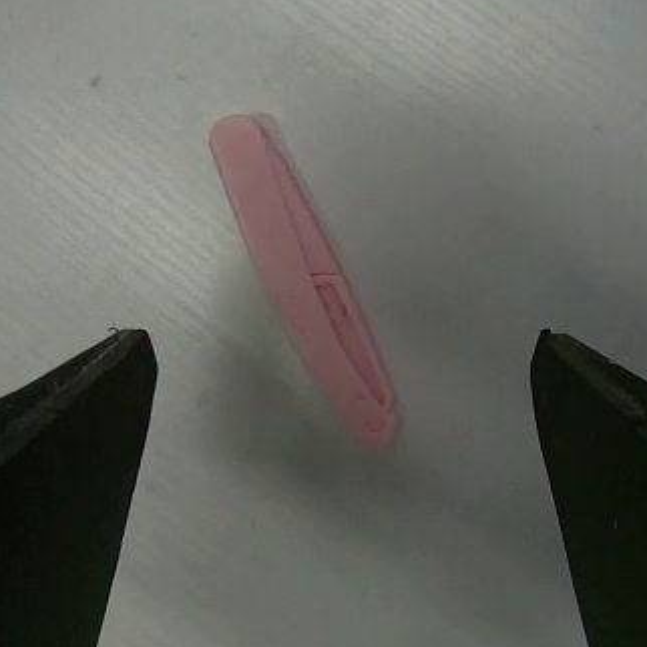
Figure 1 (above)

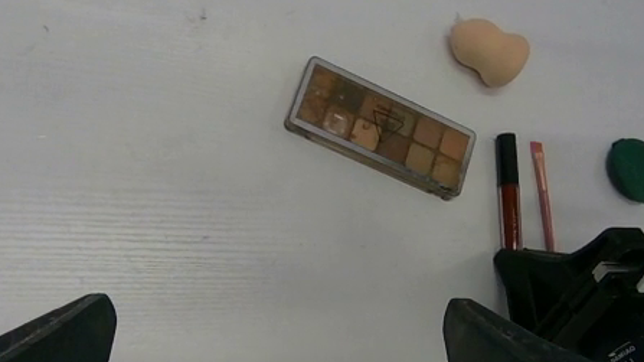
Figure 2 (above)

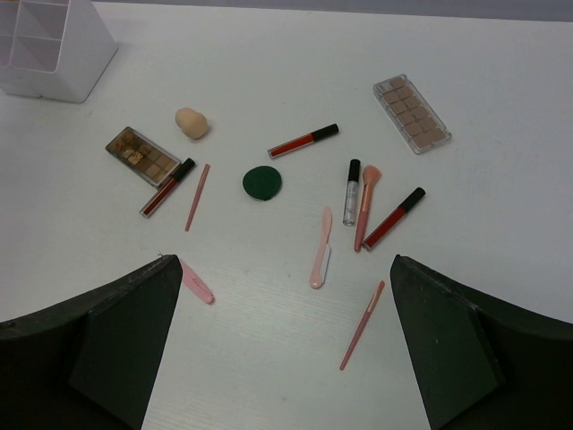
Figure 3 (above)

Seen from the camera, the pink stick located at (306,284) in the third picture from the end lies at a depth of seven inches.
